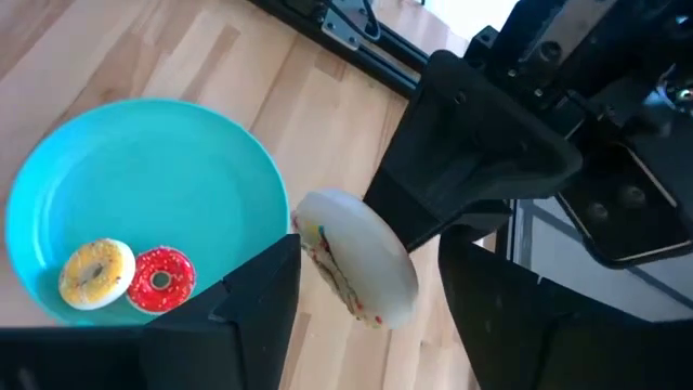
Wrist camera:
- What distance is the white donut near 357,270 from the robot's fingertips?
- 1.1cm
